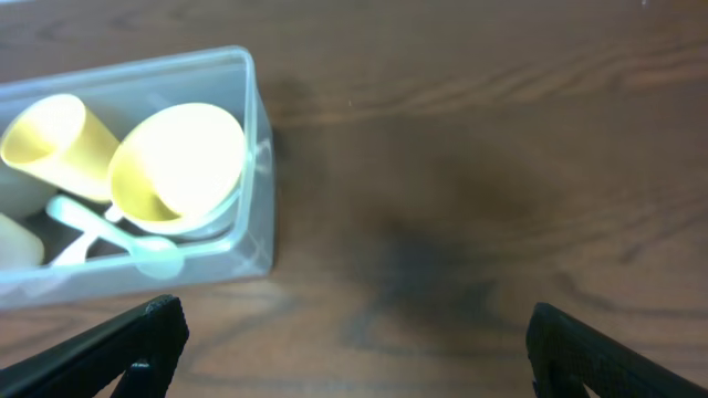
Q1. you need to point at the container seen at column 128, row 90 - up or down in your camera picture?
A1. up

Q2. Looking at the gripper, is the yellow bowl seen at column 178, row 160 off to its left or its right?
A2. left

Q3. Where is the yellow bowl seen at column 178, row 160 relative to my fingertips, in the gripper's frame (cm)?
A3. left 16 cm, down 3 cm, forward 23 cm

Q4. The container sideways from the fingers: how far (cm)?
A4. left 20 cm

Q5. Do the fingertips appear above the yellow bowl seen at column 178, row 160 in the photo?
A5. no

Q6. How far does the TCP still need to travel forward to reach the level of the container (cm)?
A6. 26 cm

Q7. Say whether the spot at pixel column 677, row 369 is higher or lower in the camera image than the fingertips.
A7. lower

